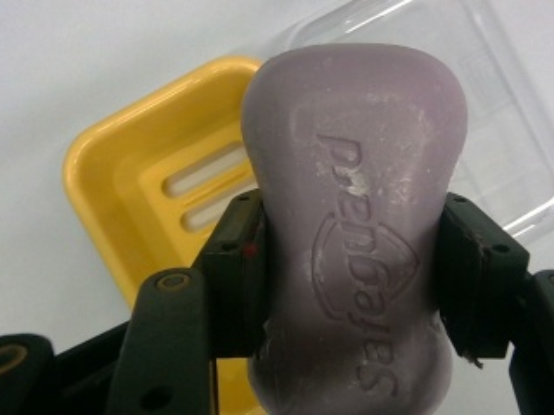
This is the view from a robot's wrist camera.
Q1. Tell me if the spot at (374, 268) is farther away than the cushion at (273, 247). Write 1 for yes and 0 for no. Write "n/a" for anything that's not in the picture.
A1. n/a

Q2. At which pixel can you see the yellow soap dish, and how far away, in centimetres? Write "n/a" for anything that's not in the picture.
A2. (132, 185), 16.9 cm

